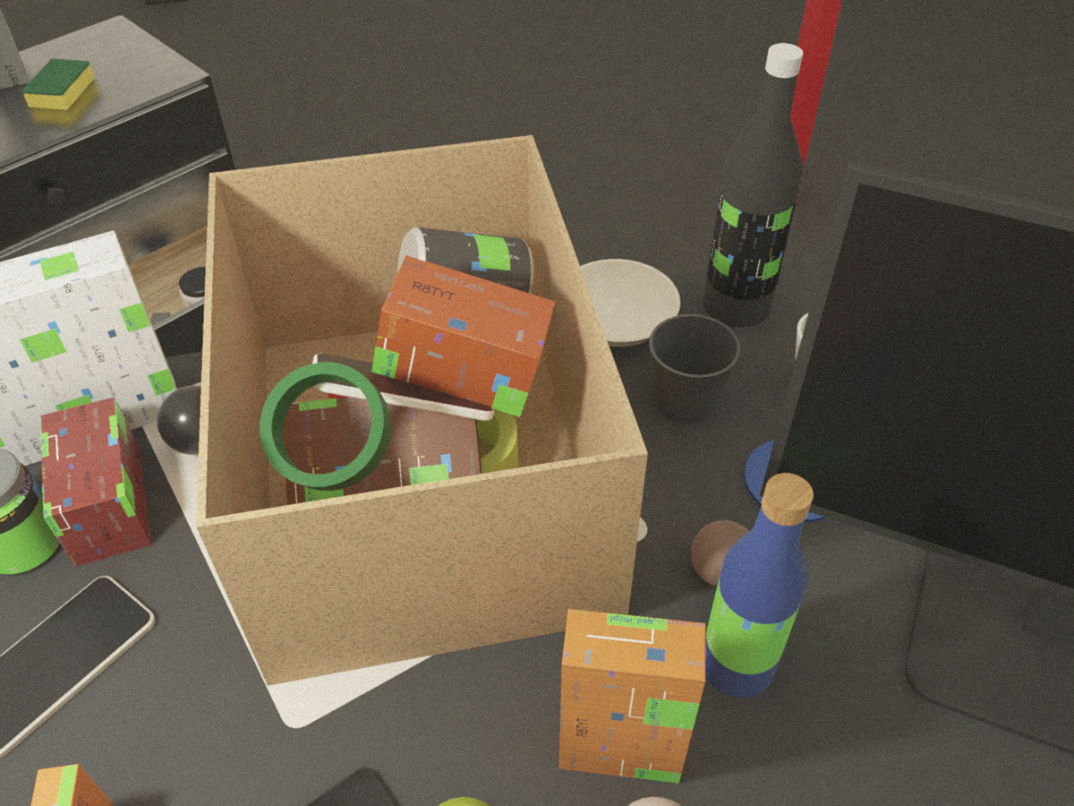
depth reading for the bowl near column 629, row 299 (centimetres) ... 110
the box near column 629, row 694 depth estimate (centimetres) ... 64
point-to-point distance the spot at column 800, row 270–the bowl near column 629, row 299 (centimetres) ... 21
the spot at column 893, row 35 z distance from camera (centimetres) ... 326
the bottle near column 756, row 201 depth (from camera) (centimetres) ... 95
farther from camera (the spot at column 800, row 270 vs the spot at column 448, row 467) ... spot at column 800, row 270
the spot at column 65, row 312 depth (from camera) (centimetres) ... 86
